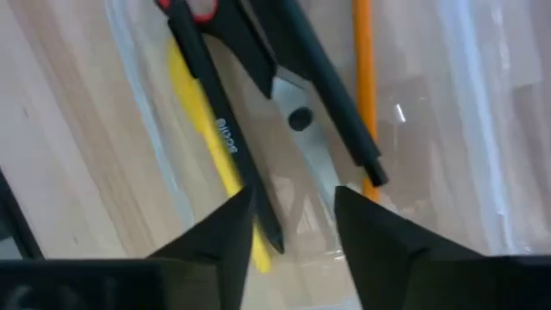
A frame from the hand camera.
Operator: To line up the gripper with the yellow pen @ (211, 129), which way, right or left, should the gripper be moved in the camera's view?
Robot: left
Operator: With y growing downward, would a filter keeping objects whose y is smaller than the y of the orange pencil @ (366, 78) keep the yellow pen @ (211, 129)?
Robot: no
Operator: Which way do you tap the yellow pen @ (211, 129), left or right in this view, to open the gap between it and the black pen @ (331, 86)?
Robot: left
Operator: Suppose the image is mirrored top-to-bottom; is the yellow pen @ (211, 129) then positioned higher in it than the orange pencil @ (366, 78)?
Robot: yes
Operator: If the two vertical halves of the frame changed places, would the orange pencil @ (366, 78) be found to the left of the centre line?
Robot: yes
